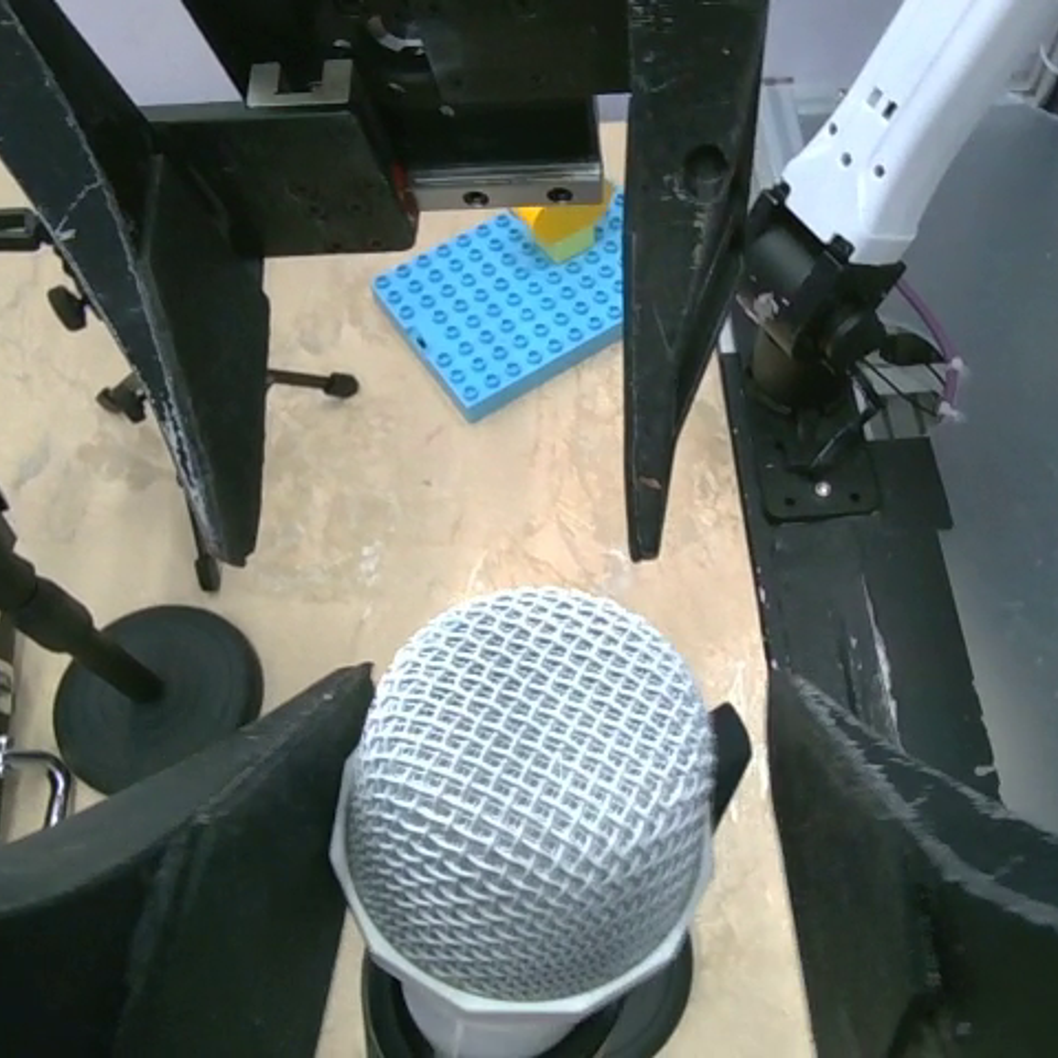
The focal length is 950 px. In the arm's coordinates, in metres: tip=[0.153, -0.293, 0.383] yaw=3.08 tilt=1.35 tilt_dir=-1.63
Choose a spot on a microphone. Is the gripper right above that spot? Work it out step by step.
Microphone: pixel (532, 770)
Where the gripper would land: (569, 692)
Gap right in the picture ≈ -0.004 m
Gap up in the picture ≈ -0.017 m
Picture right, in the arm's axes = (cos(yaw), sin(yaw)) = (cos(3.08), sin(3.08)) = (-0.998, 0.062)
Picture up, in the arm's axes = (-sin(yaw), cos(yaw)) = (-0.062, -0.998)
Move = gap right · picture right + gap up · picture up = -0.004 · (-0.998, 0.062) + (-0.017) · (-0.062, -0.998) = (0.005, 0.017) m
Target = tip + move = (0.153, -0.293) + (0.005, 0.017) = (0.158, -0.276) m
Distance to move = √(0.005² + 0.017²) = 0.018 m
Lined up (within 0.02 m)? 0.018 < 0.02, so yes
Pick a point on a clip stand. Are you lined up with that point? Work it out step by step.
Clip stand: pixel (162, 682)
Where the gripper would land: (569, 692)
Gap right in the picture ≈ -0.247 m
Gap up in the picture ≈ 0.132 m
Picture right, in the arm's axes = (cos(yaw), sin(yaw)) = (cos(3.08), sin(3.08)) = (-0.998, 0.062)
Picture up, in the arm's axes = (-sin(yaw), cos(yaw)) = (-0.062, -0.998)
Move = gap right · picture right + gap up · picture up = -0.247 · (-0.998, 0.062) + 0.132 · (-0.062, -0.998) = (0.238, -0.147) m
Target = tip + move = (0.153, -0.293) + (0.238, -0.147) = (0.391, -0.440) m
Distance to move = √(0.238² + (-0.147)²) = 0.280 m
Lined up (within 0.02 m)? 0.280 ≥ 0.02, so no
